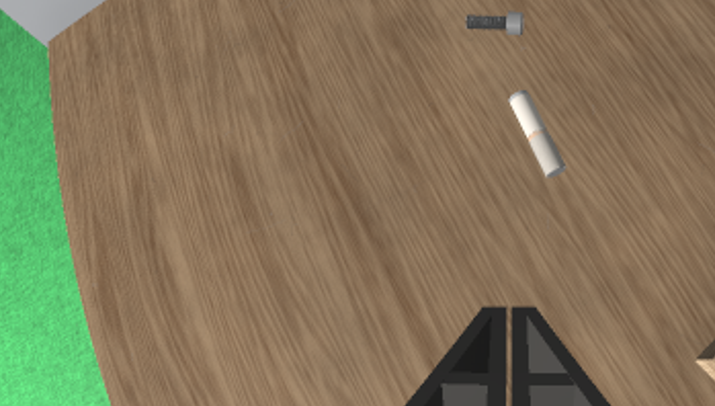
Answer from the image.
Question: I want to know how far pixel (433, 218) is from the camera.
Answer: About 10.8 inches.

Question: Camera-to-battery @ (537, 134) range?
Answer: About 10.2 inches.

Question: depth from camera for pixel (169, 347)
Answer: About 11.8 inches.

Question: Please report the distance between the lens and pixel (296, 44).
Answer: About 12.9 inches.

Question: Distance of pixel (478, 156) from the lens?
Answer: About 10.9 inches.

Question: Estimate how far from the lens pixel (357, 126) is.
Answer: About 11.8 inches.

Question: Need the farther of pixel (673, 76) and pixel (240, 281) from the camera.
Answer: Pixel (240, 281).

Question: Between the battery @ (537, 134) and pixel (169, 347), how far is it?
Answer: About 8.7 inches.

